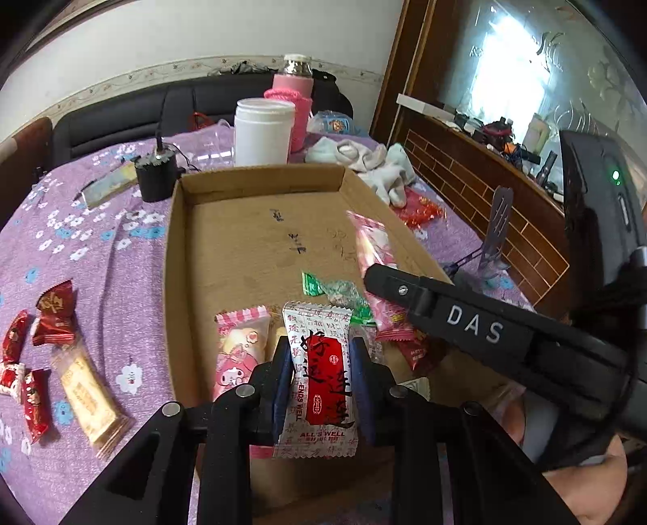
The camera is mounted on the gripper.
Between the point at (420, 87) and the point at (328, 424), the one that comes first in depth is the point at (328, 424).
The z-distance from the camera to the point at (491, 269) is 20 centimeters.
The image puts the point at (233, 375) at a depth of 13 centimeters.
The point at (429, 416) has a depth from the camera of 6 centimeters.
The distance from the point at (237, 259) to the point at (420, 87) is 137 centimeters.
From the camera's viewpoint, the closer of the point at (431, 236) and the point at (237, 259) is the point at (237, 259).
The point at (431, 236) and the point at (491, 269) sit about 11 centimeters from each other.
